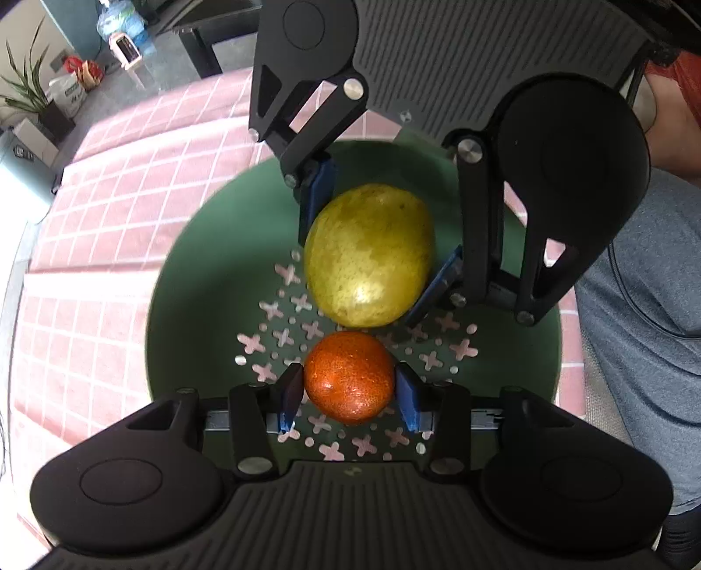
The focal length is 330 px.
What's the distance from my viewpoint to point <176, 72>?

103.5 centimetres from the camera.

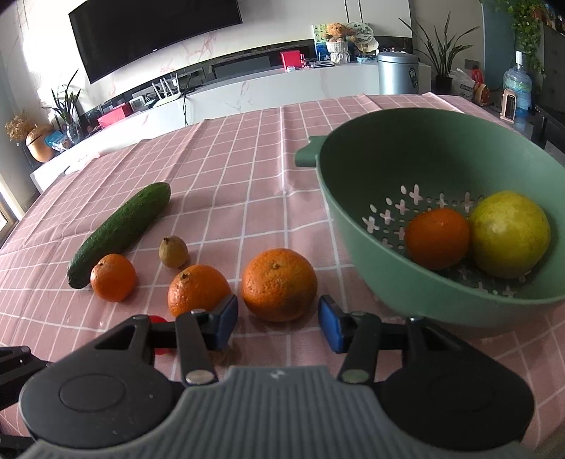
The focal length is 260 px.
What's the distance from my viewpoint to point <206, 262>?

21.7 centimetres from the camera.

